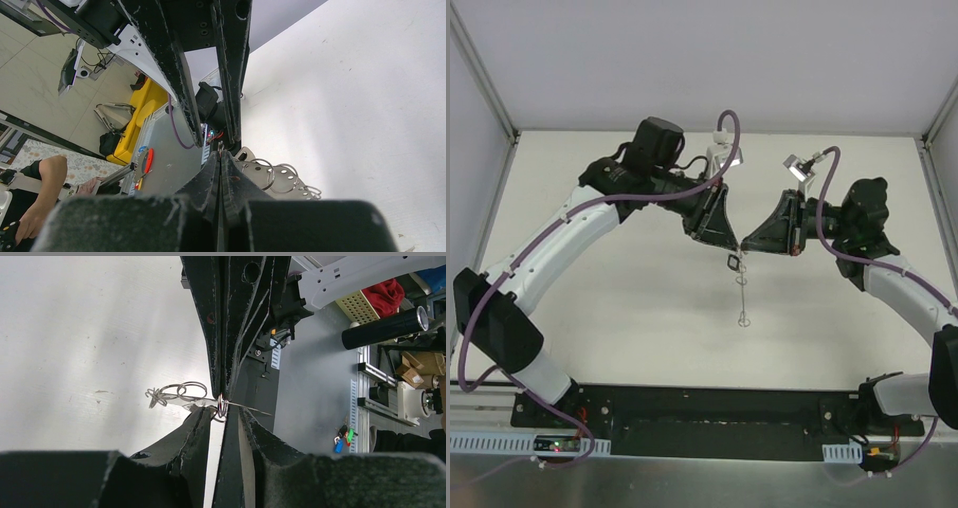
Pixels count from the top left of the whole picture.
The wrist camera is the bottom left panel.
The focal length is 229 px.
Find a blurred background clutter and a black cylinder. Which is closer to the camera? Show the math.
Blurred background clutter: pixel (399, 361), depth ≈ 297.6 cm
Black cylinder: pixel (384, 329), depth ≈ 66.8 cm
Depths: 66.8 < 297.6
Closer: black cylinder
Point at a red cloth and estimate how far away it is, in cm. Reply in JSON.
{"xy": [386, 295], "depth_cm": 77.1}
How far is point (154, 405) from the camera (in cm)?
38.9
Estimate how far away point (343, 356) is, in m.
0.751
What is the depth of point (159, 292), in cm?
42.3
